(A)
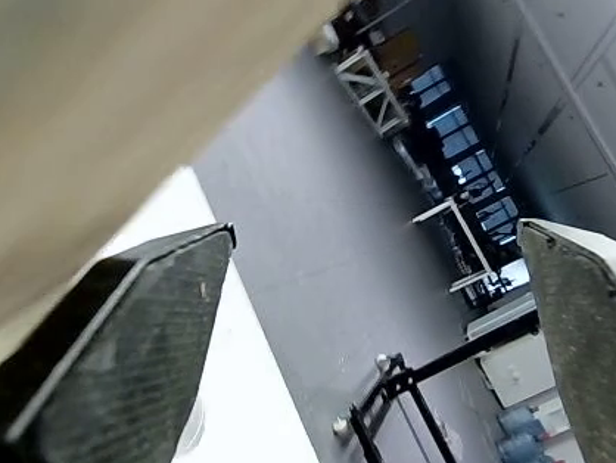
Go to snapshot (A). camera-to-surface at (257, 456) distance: 13.8 inches
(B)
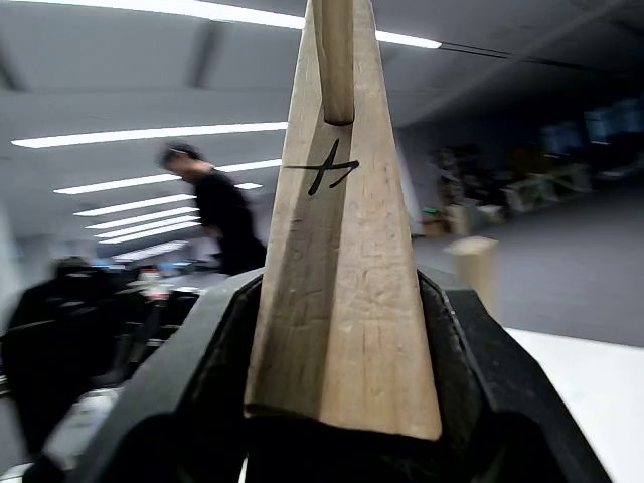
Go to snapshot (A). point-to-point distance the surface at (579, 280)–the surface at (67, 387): 3.0 inches
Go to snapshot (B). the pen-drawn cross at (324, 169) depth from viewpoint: 3.9 inches
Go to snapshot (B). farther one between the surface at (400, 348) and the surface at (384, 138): The surface at (384, 138)
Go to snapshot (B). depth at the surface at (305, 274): 3.1 inches
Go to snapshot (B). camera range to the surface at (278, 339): 2.8 inches
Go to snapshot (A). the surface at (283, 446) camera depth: 15.0 inches
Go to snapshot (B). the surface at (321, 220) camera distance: 3.5 inches
